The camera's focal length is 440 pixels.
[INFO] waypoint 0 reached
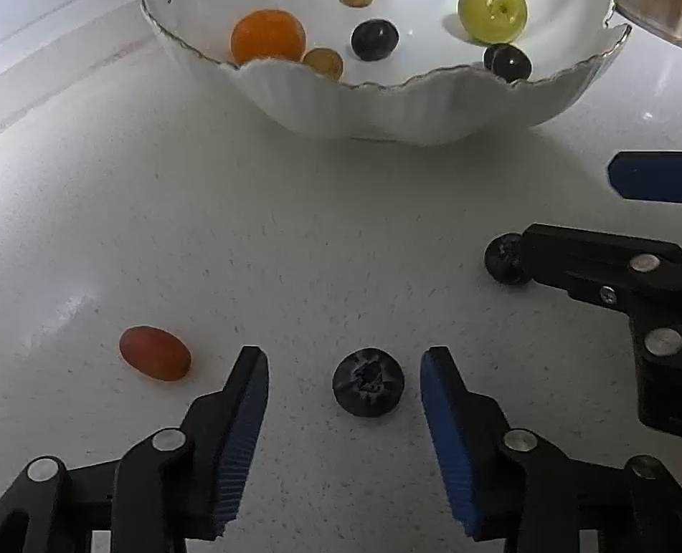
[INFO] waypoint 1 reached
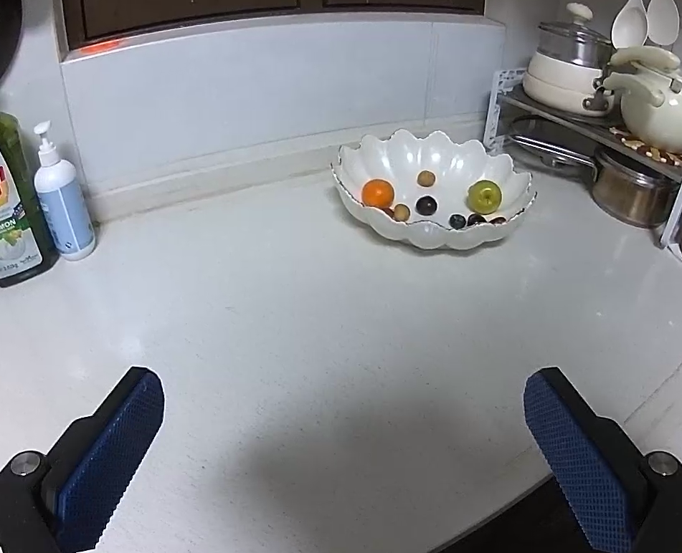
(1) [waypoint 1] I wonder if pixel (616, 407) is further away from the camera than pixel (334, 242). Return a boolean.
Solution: false
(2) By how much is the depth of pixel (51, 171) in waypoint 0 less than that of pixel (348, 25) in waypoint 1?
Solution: 374 millimetres
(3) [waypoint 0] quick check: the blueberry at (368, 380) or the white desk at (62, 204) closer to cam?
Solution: the blueberry
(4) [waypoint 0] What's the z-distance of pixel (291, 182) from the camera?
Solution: 201 millimetres
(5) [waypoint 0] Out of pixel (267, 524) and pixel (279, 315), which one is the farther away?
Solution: pixel (279, 315)
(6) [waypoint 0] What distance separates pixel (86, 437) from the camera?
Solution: 135 millimetres
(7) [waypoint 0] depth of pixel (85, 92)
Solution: 269 millimetres
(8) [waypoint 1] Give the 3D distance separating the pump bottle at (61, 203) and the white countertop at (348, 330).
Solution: 381 millimetres
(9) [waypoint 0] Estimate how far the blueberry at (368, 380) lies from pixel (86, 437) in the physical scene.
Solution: 104 millimetres
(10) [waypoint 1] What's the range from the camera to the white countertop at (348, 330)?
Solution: 442 millimetres
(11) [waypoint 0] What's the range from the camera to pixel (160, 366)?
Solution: 141 millimetres
